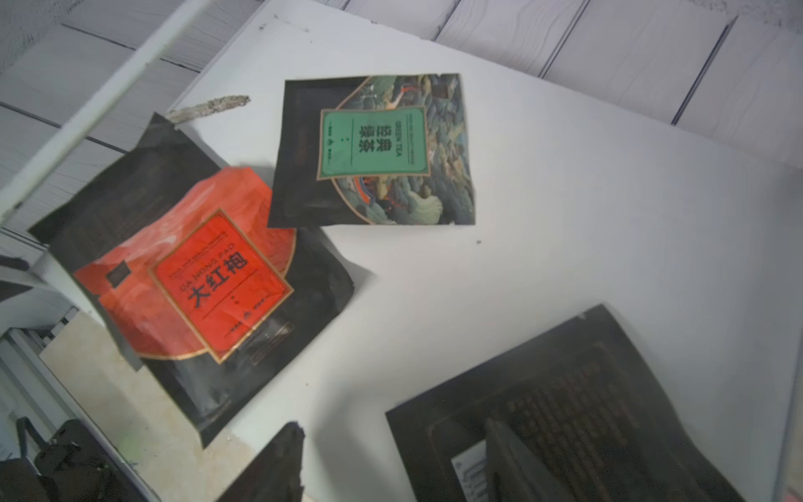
1. What distance is the black sachet at (587, 390) from the camera at?
A: 9.8 cm
B: 15.8 cm
A: 9.8 cm
2. As viewed from the wrist camera, by how much is the black sachet at (587, 390) above or below the gripper's line?
0.8 cm up
3. For alignment with the black sachet at (587, 390), what lateral step should the arm take?
A: 6.6 cm right
B: 6.6 cm left
A: 6.6 cm right
